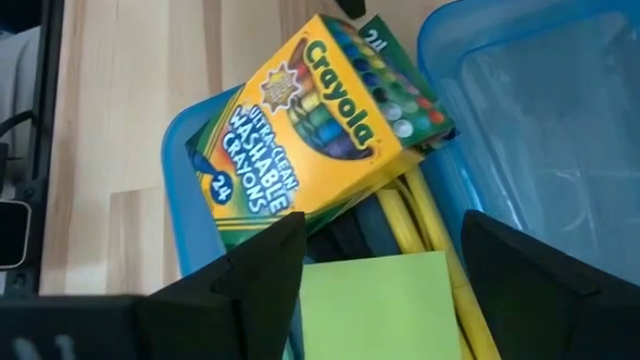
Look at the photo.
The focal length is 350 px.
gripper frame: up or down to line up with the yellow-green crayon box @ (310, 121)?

up

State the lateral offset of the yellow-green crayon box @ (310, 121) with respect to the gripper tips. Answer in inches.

1.1 inches to the left

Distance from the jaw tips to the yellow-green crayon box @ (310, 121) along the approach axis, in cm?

5.0 centimeters

